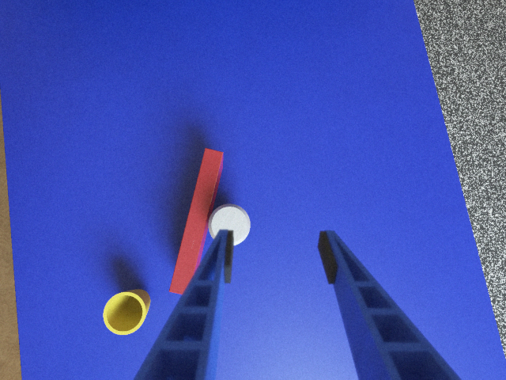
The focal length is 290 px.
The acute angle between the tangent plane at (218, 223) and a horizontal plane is 0 degrees.
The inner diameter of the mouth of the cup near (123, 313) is 5 cm.
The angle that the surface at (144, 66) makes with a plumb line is 90 degrees.
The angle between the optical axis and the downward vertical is 10 degrees.
